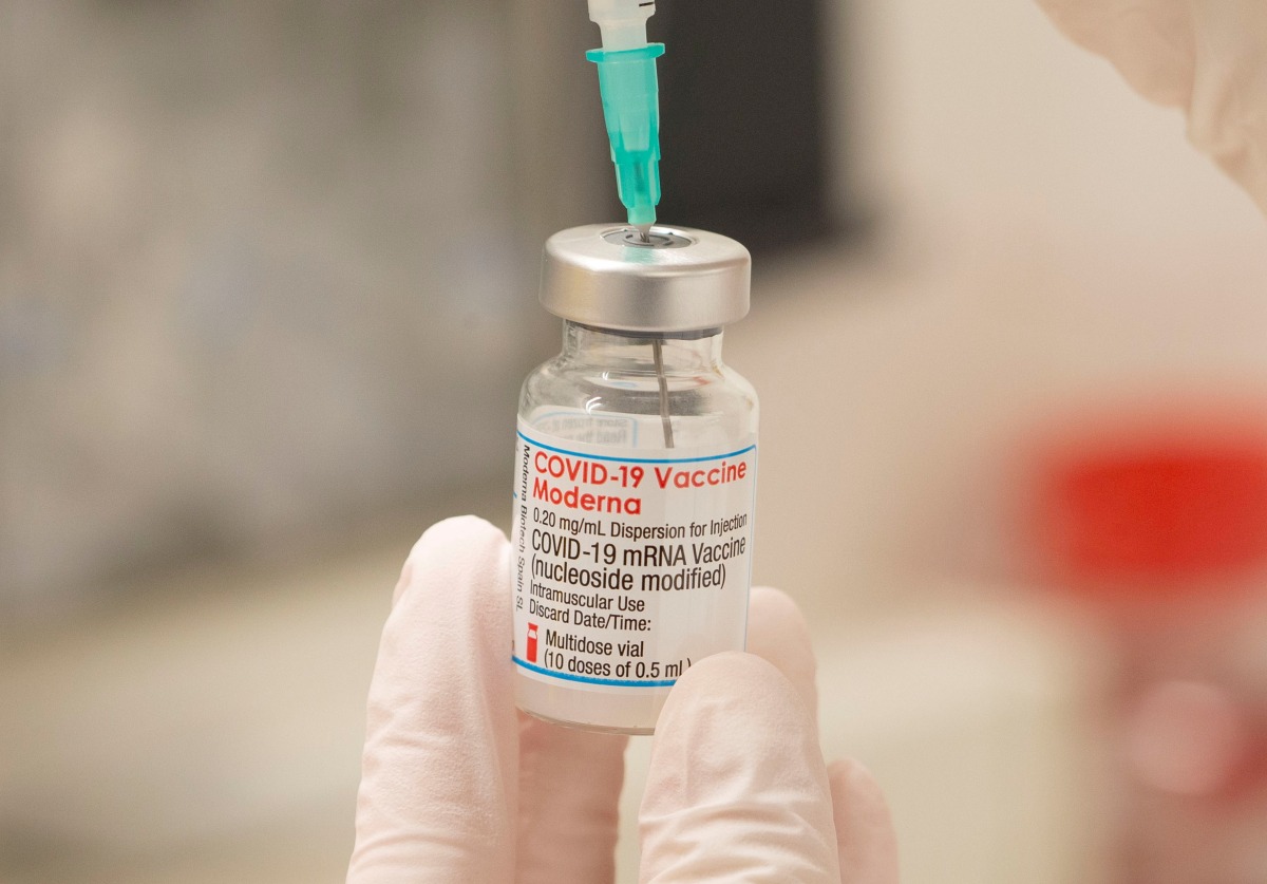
### In this picture, how far from the camera is the glass vial at (632, 476)? I need it in inches. Leave out the unit.
7.5

### Estimate the distance between the camera and the vial label. I need it in inches. Leave out the unit.
7.6

### The silver vial cap at (645, 278) — depth? I need it in inches. Leave out the unit.
7.4

### So how far away from us is the spot at (491, 560) in this picture? I need it in inches. Leave out the unit.
8.5

### If I'm looking through this camera, how far away is the spot at (393, 677)? I need it in inches. Leave out the unit.
8.2

### Can you tell how far the spot at (434, 689) is from the camera? I need it in inches. Leave out the unit.
8.1

### How much distance separates the camera from the spot at (680, 655)? I need it in inches. Leave out the unit.
7.7

### Next, the distance between the silver vial cap at (645, 278) and the spot at (434, 689). I need it in inches. Leave out the unit.
1.9

